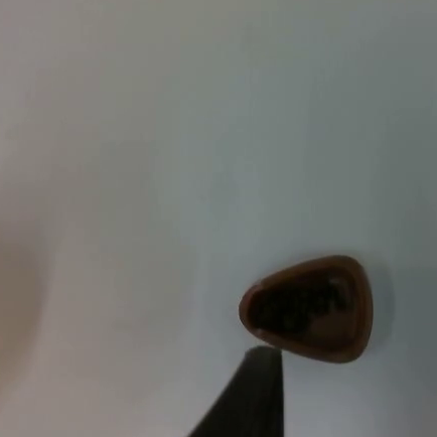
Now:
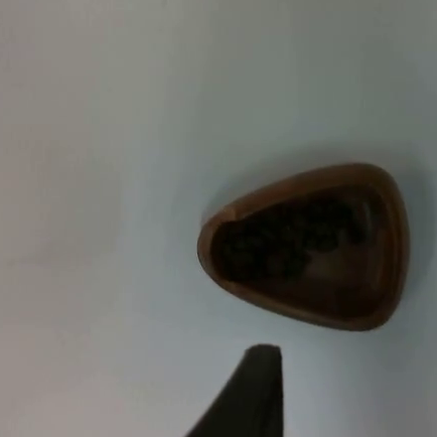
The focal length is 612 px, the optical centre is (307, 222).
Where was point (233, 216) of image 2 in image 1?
[260, 288]
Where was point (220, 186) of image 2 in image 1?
[256, 274]
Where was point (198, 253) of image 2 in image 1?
[239, 311]
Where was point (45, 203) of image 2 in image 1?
[150, 284]
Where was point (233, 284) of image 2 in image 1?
[259, 330]
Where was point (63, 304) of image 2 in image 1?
[153, 347]
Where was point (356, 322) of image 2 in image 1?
[337, 356]
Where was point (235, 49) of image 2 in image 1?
[269, 195]
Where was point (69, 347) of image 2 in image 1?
[153, 377]
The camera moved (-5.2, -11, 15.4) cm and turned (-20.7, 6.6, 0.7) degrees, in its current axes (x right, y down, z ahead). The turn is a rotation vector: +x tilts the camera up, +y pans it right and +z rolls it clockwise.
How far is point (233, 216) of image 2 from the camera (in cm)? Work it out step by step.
Match in image 1: (260, 288)
Lens distortion: small
Without the rotation = (260, 288) rotated by (20.7, -6.6, -0.7) degrees = (185, 63)
Parallax in y = 63 - 216 = -153 px
Pixels from centre = 63 - 222 = -159 px
Depth = (focal length * move down - pixels from centre * move ahead) / parallax = (612 * (-11) - (-159) * 15.4) / (-153) = (-6732 - (-2448.6)) / (-153) = -4283.4 / (-153) = 28.0 cm
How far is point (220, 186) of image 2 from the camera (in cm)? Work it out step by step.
Match in image 1: (256, 274)
Lens distortion: small
Without the rotation = (256, 274) rotated by (20.7, -6.6, -0.7) degrees = (179, 48)
Parallax in y = 48 - 186 = -138 px
Pixels from centre = 48 - 222 = -174 px
Depth = (focal length * move down - pixels from centre * move ahead) / parallax = (612 * (-11) - (-174) * 15.4) / (-138) = (-6732 - (-2679.6)) / (-138) = -4052.4 / (-138) = 29.4 cm
